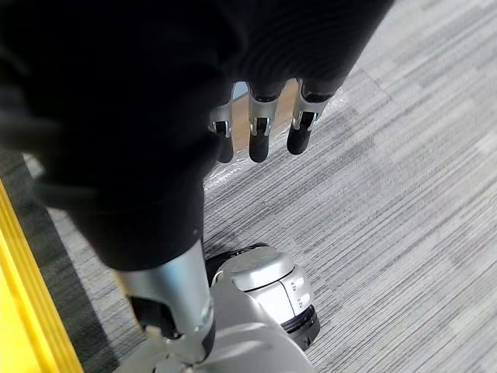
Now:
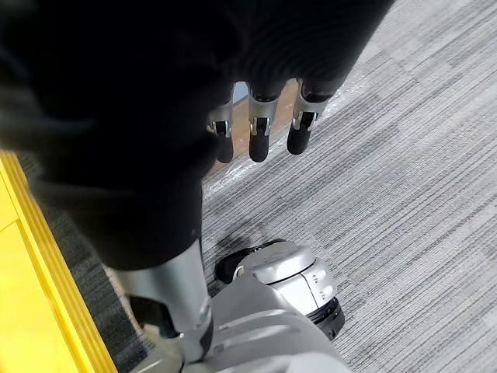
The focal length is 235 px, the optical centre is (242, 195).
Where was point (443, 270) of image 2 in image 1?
[413, 277]
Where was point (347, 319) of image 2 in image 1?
[324, 324]
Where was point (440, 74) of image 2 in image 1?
[413, 95]
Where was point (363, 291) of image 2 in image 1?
[339, 296]
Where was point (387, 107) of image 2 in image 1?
[364, 121]
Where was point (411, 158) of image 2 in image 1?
[386, 169]
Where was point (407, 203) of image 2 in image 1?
[381, 212]
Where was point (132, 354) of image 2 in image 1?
[102, 361]
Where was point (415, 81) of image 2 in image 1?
[389, 99]
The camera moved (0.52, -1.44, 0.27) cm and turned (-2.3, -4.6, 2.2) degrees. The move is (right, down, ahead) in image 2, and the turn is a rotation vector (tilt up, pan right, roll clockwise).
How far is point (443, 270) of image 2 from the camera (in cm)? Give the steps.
Same point in image 1: (413, 277)
Lens distortion: small
Without the rotation = (413, 277) rotated by (2.3, 4.6, -2.2) degrees = (444, 264)
Parallax in y = 264 − 270 = -6 px, too small to triangulate
Depth ≈ 51.7 cm
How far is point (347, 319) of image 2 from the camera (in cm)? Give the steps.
Same point in image 1: (324, 324)
Lens distortion: small
Without the rotation = (324, 324) rotated by (2.3, 4.6, -2.2) degrees = (349, 312)
Parallax in y = 312 − 319 = -7 px, too small to triangulate
Depth ≈ 51.0 cm
